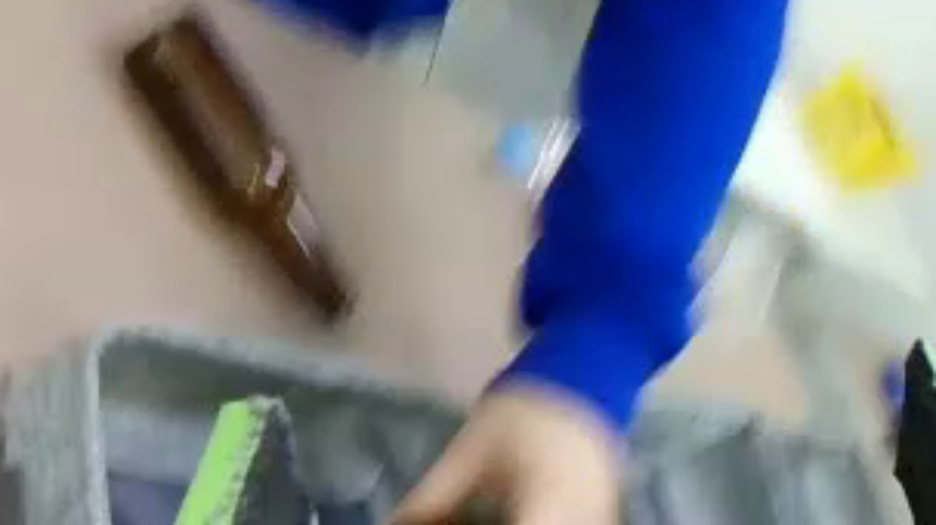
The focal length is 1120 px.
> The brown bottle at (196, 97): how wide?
roughly 5 cm
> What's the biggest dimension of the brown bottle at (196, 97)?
I'd say 19 cm.
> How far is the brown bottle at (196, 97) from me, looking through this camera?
It's 60 cm away.
